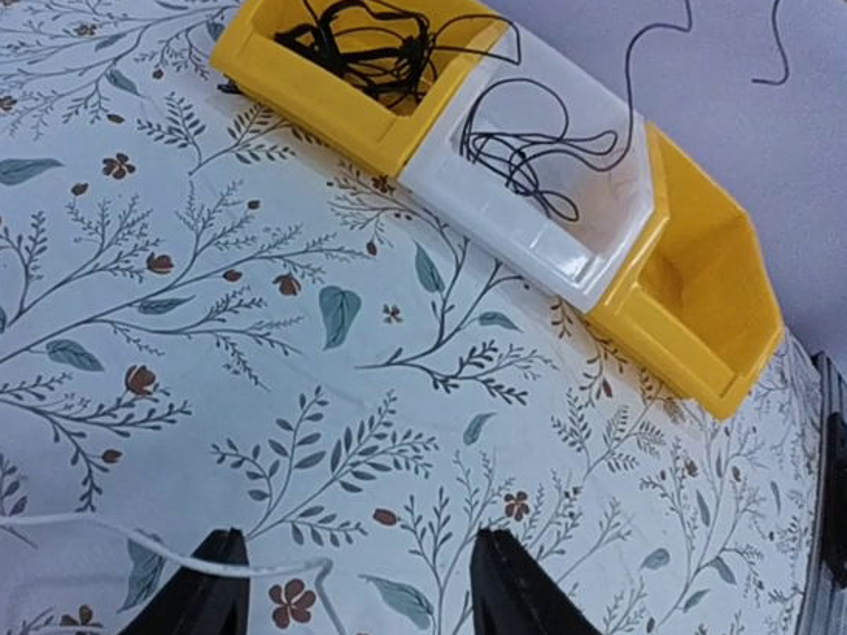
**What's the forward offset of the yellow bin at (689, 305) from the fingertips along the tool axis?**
In the gripper's forward direction, the gap from the tips to the yellow bin at (689, 305) measures 9.7 in.

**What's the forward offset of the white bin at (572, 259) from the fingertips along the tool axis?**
In the gripper's forward direction, the gap from the tips to the white bin at (572, 259) measures 6.8 in.

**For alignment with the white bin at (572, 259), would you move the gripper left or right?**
The lateral correction needed for the white bin at (572, 259) is to the right.

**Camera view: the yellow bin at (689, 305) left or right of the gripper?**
The yellow bin at (689, 305) lies to the gripper's right.

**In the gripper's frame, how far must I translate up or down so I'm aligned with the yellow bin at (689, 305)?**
For the arm to point straight at the yellow bin at (689, 305), its up/down shift in the end effector's frame is 3.0 in down.

